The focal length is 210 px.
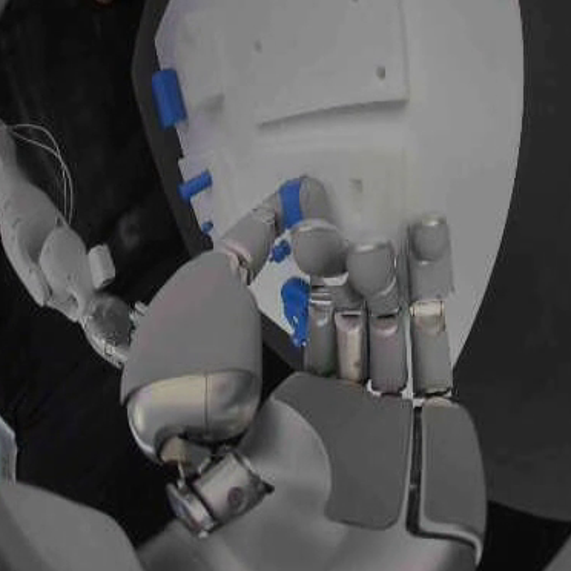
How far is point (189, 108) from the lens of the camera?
21.0 centimetres

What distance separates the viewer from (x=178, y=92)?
202mm

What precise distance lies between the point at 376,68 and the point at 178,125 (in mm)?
311

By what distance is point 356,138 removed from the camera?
96 millimetres

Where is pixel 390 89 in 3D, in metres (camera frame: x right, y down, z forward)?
(0.044, -0.066, 0.065)

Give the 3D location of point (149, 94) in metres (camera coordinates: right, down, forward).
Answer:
(-0.309, -0.322, 0.323)

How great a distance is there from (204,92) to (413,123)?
168 millimetres

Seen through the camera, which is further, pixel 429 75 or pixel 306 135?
pixel 306 135

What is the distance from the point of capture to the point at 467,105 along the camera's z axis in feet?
0.165

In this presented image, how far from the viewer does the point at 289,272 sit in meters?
0.218

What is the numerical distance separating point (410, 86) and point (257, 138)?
0.122m

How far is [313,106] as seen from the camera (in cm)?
9.5

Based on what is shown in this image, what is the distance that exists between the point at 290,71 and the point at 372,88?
51mm

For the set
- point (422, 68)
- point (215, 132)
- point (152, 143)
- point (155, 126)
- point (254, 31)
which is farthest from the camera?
point (152, 143)

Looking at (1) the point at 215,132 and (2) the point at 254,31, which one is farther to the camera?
(1) the point at 215,132

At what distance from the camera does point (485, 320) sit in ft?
0.291

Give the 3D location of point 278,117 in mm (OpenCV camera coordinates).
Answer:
(-6, -86, 116)

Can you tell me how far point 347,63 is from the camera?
7.1 centimetres

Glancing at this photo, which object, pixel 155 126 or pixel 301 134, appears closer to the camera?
pixel 301 134

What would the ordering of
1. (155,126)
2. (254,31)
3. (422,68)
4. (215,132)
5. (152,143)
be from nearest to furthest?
(422,68) < (254,31) < (215,132) < (155,126) < (152,143)

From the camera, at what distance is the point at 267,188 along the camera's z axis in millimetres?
159

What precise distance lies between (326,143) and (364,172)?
1.25 inches

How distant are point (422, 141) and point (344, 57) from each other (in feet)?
0.161
